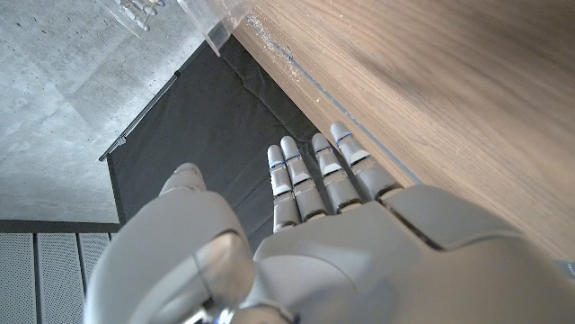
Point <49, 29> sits 75.0 cm from the camera.
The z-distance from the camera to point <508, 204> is 17.9 cm.
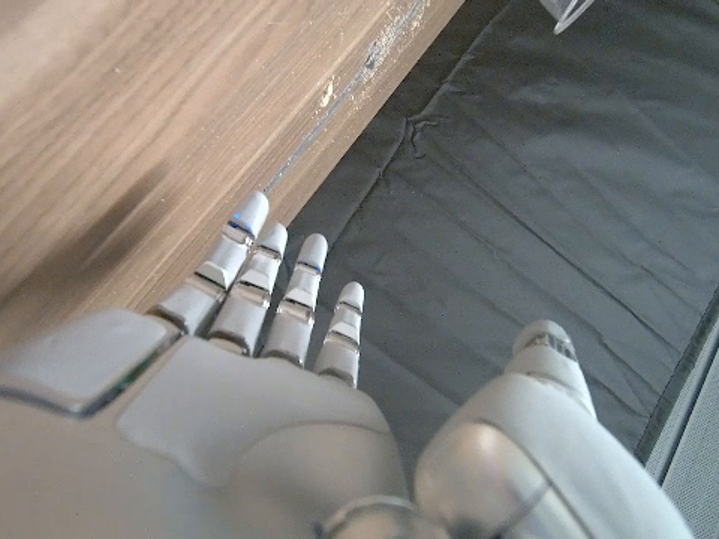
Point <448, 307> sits 68.9 cm from the camera.
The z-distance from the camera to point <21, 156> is 9.6 cm.
